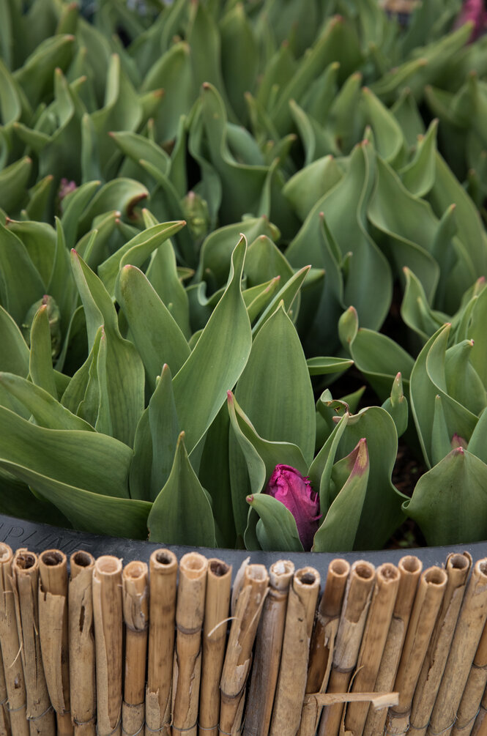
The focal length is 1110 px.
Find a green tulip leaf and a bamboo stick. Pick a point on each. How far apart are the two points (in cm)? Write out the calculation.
Green tulip leaf: at (182, 507), depth ≈ 57.1 cm
Bamboo stick: at (241, 645), depth ≈ 54.0 cm
Offset across the image ≈ 7.0 cm
Depth offset = 57.1 − 54.0 = 3.1 cm
Straight-line distance = √(offset across the image² + depth offset²) = √(7.0² + 3.1²) = 7.7 cm
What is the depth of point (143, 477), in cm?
59.7
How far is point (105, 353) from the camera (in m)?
0.58
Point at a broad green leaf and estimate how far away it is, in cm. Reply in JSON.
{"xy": [214, 358], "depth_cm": 59.1}
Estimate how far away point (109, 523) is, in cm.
57.5
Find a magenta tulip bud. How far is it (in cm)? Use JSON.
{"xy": [296, 500], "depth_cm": 57.0}
